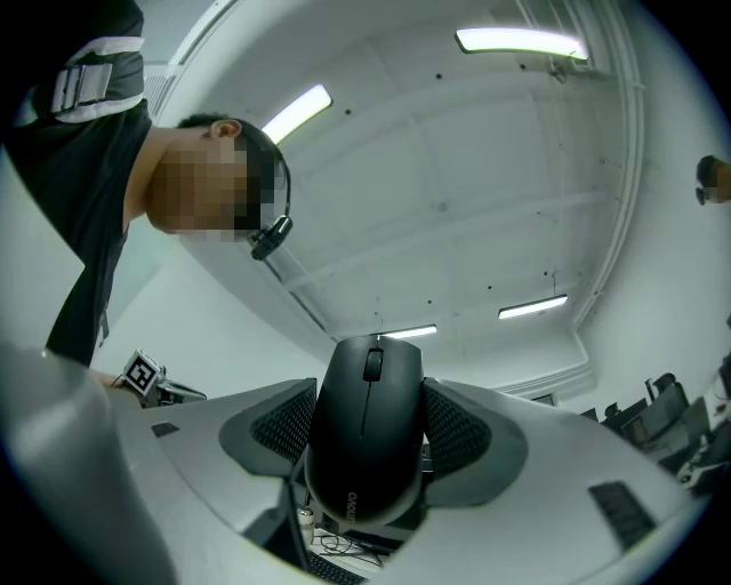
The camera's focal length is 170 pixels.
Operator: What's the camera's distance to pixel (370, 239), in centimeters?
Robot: About 244.6 centimeters.
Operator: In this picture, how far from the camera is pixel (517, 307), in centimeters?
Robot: About 207.7 centimeters.
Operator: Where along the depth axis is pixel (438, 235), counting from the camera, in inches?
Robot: About 82.0 inches.
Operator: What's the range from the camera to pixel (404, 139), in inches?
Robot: About 59.7 inches.
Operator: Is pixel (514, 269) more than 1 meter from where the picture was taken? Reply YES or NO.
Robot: YES.
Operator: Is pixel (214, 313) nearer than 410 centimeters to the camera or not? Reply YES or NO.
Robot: YES.
